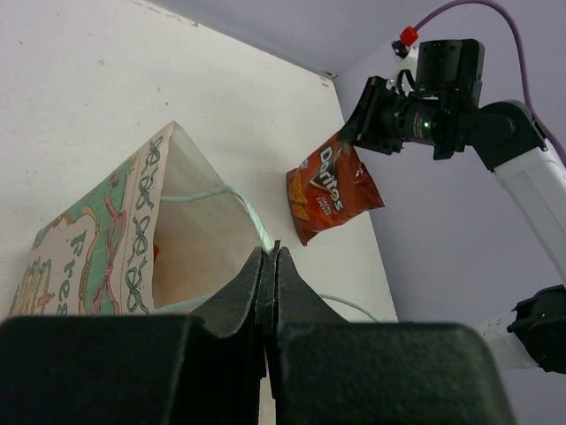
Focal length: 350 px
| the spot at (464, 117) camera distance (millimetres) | 380 |
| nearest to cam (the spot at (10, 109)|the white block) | Not in frame. |
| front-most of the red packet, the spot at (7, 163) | spot at (7, 163) |
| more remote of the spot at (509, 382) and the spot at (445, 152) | spot at (509, 382) |
